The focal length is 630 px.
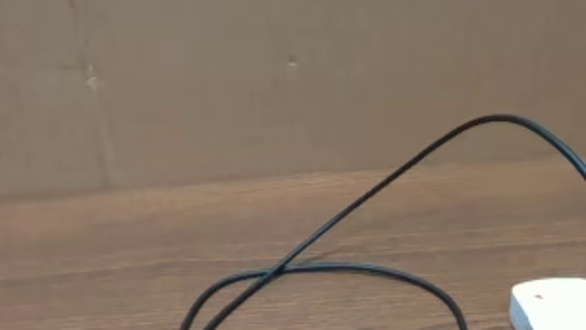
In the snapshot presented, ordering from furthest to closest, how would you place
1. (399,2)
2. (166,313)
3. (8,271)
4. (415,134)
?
(415,134)
(399,2)
(8,271)
(166,313)

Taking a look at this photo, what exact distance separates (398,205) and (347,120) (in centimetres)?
11.0

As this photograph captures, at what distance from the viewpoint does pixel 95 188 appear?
64.7cm

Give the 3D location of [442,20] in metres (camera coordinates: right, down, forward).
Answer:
(0.139, -0.134, 0.588)

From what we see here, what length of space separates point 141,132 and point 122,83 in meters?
0.050

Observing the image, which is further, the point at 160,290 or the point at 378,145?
the point at 378,145

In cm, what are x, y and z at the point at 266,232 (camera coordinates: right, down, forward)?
(-2.2, 5.8, 53.3)

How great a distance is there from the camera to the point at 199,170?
25.22 inches

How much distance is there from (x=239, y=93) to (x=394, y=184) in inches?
6.80

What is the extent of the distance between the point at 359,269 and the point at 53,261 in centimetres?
25.3

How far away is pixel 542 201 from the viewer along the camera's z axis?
54.4cm

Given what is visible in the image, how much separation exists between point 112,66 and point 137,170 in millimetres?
107

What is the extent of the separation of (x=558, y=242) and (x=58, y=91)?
469 millimetres

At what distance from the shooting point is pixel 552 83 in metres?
0.612

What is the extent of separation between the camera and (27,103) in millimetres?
614

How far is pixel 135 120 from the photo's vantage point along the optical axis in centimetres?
62.1

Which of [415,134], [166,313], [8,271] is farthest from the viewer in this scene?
[415,134]

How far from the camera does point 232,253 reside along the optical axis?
50.6cm

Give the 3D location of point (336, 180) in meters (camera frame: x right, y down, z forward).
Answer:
(0.043, 0.016, 0.619)

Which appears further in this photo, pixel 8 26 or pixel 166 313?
pixel 8 26

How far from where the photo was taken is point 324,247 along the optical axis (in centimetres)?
50.1

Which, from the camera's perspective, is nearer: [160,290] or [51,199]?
[160,290]

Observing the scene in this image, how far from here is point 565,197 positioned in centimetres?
54.5
